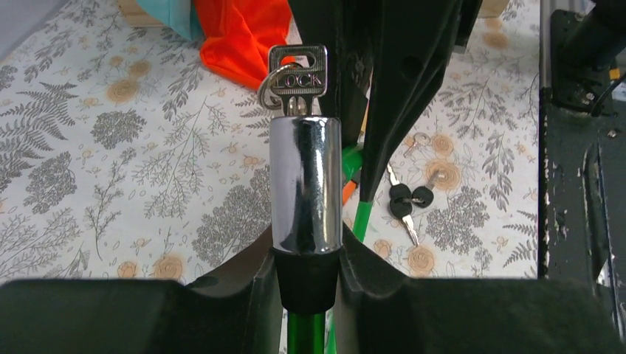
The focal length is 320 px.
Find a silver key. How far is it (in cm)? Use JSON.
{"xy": [300, 85], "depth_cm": 9.4}
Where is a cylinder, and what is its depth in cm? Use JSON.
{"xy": [305, 136], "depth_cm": 8.5}
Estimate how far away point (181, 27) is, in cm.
41.6
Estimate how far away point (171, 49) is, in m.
0.444
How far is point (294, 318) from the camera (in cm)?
9.8
